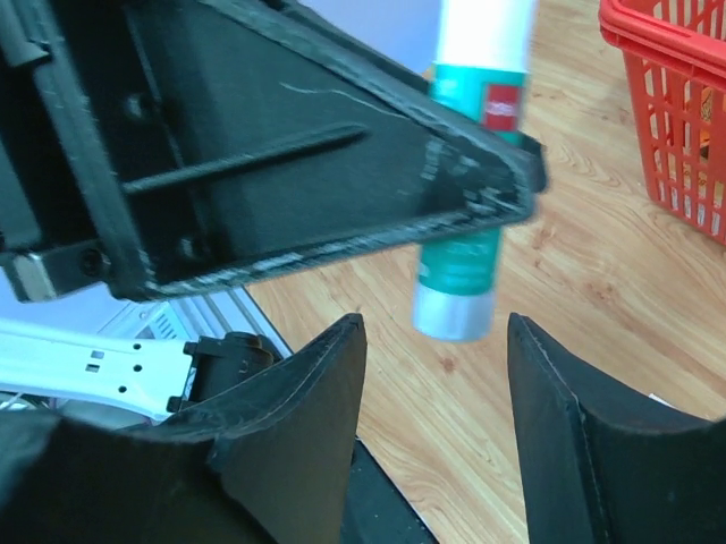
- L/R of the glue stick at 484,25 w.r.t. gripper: right
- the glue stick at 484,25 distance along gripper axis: 9 millimeters
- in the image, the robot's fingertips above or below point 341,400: above
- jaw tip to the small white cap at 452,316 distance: 42 millimeters
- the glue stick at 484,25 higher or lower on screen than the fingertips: higher
